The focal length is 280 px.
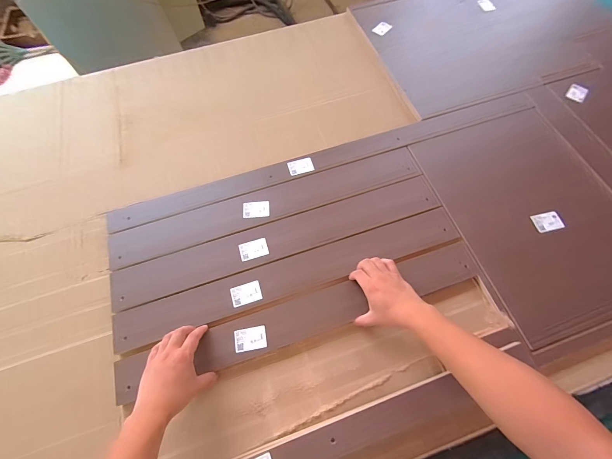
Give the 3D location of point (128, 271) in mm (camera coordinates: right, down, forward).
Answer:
(-378, 89, 586)

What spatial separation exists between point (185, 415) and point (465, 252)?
0.650 metres

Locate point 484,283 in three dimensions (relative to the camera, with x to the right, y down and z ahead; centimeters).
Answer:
(37.7, 11.4, 58.3)

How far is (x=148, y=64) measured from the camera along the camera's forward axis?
0.938 metres

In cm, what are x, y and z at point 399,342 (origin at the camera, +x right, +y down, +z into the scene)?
(18.6, 22.4, 54.6)

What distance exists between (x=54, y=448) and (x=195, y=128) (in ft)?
2.458

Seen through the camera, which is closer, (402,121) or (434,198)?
(434,198)

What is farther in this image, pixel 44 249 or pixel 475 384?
pixel 44 249

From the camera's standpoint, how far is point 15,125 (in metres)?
0.858

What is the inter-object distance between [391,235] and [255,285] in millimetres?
332

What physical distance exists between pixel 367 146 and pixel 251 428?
68.1 cm

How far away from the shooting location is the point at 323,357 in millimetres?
544

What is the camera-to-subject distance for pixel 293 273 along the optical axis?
623 mm

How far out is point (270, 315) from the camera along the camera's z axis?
1.892 feet

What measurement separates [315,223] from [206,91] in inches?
22.33

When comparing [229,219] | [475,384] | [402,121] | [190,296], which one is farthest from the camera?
[402,121]

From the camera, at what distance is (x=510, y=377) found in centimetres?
35.0

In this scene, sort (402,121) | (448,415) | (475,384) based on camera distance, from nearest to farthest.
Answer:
(475,384) → (448,415) → (402,121)

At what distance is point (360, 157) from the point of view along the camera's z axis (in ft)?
2.379

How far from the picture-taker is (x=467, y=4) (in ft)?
3.391

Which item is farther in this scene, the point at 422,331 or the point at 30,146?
the point at 30,146

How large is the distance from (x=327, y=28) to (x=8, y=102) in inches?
42.90

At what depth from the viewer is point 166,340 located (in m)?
0.497
